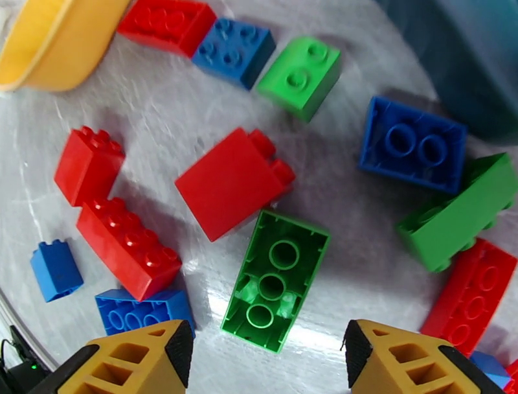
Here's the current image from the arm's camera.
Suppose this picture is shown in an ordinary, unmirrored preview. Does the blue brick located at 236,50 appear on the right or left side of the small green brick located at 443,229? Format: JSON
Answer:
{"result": "left"}
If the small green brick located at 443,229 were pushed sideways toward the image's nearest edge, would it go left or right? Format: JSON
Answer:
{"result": "right"}
